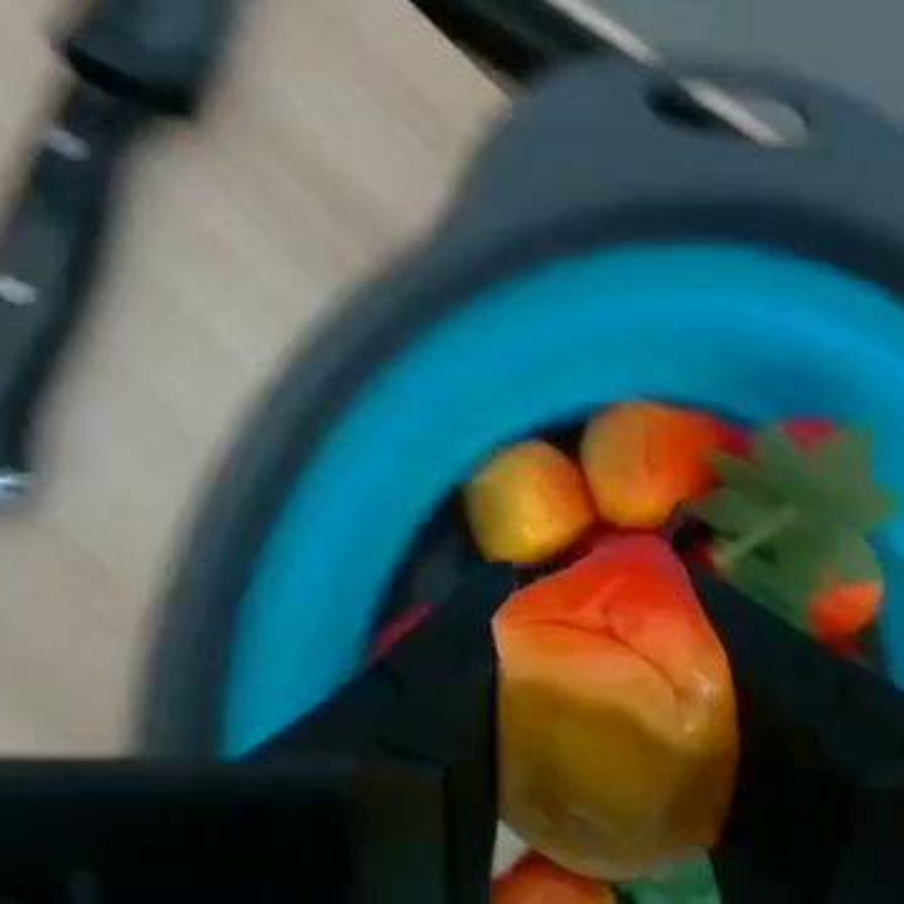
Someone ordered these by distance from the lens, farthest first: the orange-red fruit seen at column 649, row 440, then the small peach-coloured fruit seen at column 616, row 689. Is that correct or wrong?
correct
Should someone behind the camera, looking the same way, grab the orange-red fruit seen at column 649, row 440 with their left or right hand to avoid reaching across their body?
right
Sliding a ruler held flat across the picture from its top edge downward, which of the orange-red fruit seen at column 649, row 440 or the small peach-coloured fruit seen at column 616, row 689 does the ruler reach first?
the orange-red fruit
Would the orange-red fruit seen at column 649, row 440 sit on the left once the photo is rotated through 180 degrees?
yes
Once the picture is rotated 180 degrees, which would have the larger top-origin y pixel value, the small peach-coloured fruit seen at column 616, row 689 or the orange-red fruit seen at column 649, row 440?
the orange-red fruit
